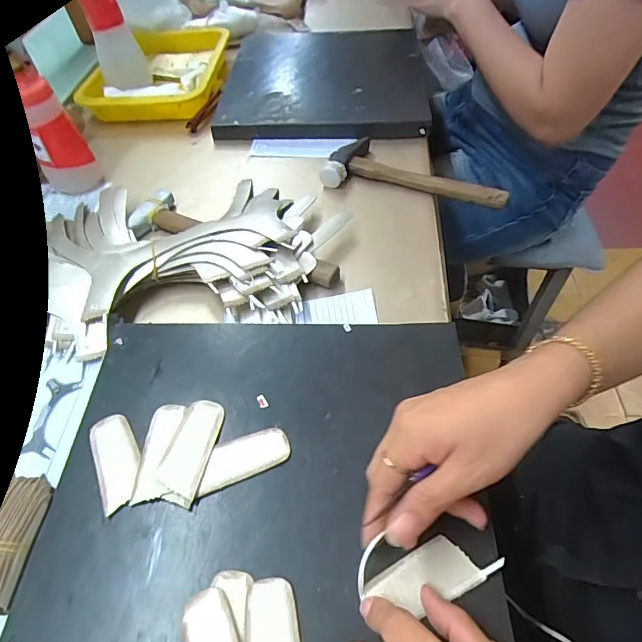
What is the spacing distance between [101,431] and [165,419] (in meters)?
0.050

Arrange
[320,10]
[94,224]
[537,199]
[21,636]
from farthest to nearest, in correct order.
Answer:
1. [320,10]
2. [537,199]
3. [94,224]
4. [21,636]

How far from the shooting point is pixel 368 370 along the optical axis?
36.0 cm

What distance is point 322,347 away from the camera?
37.8cm

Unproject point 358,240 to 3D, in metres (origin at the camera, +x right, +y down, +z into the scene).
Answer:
(0.041, -0.088, 0.483)

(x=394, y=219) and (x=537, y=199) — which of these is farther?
(x=537, y=199)

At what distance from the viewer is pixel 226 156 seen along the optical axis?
0.595 m

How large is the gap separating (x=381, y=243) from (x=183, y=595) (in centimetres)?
35.8

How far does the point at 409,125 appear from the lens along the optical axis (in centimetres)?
58.2

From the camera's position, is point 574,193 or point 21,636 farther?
point 574,193

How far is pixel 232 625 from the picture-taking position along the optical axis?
0.260m

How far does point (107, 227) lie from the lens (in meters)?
0.485

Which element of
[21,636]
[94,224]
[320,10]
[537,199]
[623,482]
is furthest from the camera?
[320,10]

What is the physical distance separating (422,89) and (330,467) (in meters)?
0.584

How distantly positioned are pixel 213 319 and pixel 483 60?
21.16 inches

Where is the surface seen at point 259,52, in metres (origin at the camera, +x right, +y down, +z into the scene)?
(-0.102, -0.442, 0.728)

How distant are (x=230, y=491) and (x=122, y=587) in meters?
0.084

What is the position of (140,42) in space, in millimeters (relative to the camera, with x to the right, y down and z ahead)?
(-322, -498, 789)

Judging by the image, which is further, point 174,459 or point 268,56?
point 268,56

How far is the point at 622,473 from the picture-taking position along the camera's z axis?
358mm

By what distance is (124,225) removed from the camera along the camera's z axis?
0.486m

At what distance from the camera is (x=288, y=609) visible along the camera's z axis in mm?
265

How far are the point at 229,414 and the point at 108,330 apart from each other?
153mm
